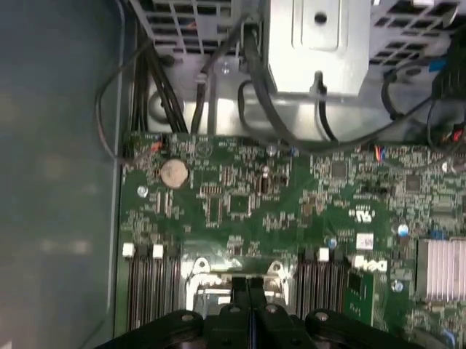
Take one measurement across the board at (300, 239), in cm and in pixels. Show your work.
Real span ≈ 22.4 cm
Endpoints: (119, 233), (416, 244)
Span in the image = √((416 - 119)² + (244 - 233)²) = 297 px
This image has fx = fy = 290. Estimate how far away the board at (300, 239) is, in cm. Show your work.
Distance = focal length · real span / span in the image = 290 · 22.4 / 297 = 21.9 cm
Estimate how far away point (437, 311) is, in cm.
21.7
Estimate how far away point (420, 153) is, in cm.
21.9
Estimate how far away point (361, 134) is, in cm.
23.1
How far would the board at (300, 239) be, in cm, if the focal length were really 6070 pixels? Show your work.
Distance = focal length · real span / span in the image = 6070 · 22.4 / 297 = 457.8 cm
